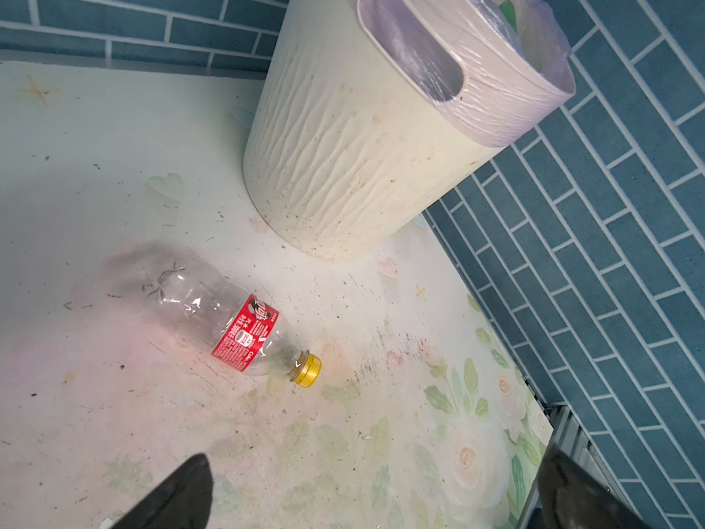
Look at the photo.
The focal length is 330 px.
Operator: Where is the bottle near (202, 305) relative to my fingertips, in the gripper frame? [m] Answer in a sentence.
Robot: In the gripper's frame, the offset from the fingertips to the bottle near (202, 305) is 0.17 m to the left, 0.09 m down and 0.23 m forward.
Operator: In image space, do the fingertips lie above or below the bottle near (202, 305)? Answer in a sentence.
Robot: In the picture, the fingertips are below the bottle near (202, 305).
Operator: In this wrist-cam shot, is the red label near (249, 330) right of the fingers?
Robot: no
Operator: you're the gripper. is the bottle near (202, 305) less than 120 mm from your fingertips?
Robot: no
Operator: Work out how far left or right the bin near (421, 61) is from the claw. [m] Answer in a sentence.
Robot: The off-center distance of the bin near (421, 61) from the gripper centerline is 0.04 m to the right.
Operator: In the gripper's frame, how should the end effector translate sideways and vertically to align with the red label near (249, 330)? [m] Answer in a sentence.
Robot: The sideways and vertical offset from the gripper's axis to the red label near (249, 330) is 0.11 m to the left and 0.08 m down.
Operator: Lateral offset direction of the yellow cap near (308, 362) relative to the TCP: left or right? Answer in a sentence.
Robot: Measured against the claw, the yellow cap near (308, 362) lies left.
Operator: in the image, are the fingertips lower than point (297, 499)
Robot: No.
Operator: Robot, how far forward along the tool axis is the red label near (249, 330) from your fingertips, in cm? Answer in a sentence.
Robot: For the fingertips to be even with the red label near (249, 330), the arm must advance 18 cm.
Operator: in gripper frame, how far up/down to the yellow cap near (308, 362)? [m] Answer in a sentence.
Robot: For the arm to point straight at the yellow cap near (308, 362), its up/down shift in the gripper frame is 0.13 m down.
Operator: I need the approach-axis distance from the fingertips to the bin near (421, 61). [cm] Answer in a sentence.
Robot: Measured along the approach axis, the fingertips are short of the bin near (421, 61) by 21 cm.
